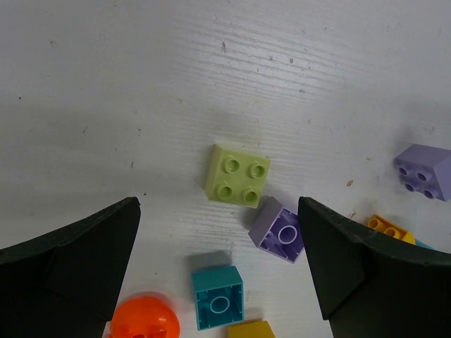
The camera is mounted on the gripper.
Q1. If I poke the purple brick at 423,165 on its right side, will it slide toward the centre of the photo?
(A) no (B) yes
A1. B

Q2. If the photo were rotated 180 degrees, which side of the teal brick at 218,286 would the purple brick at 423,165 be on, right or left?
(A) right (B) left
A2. B

